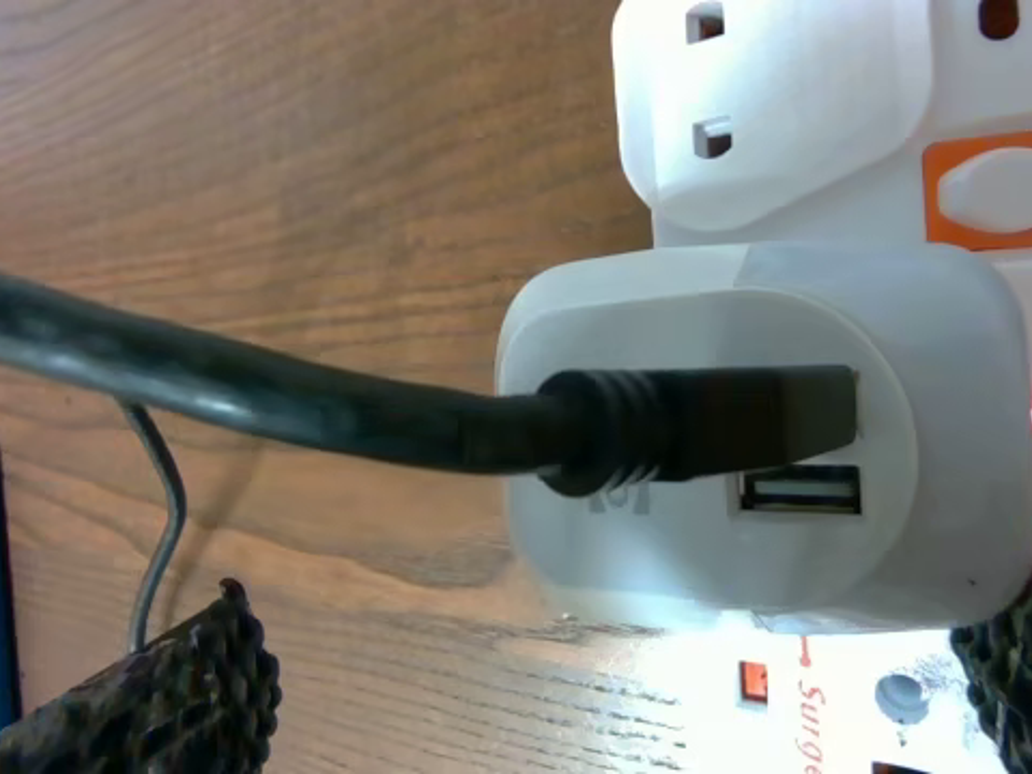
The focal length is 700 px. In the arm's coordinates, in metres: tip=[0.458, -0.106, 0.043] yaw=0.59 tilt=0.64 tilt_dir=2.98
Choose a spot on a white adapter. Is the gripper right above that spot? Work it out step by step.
White adapter: pixel (768, 568)
Spot straight below the gripper: (587, 640)
Gap right in the picture ≈ 0.027 m
Gap up in the picture ≈ 0.015 m
Picture right, in the arm's axes = (cos(yaw), sin(yaw)) = (cos(0.59), sin(0.59)) = (0.831, 0.556)
Picture up, in the arm's axes = (-sin(yaw), cos(yaw)) = (-0.556, 0.831)
Move = gap right * picture right + gap up * picture up = 0.027 * (0.831, 0.556) + 0.015 * (-0.556, 0.831) = (0.014, 0.027) m
Target = tip + move = (0.458, -0.106) + (0.014, 0.027) = (0.472, -0.079) m
Length of the move = sqrt(0.014^2 + 0.027^2) = 0.030 m
Lined up (within 0.02 m)? 0.030 >= 0.02, so no
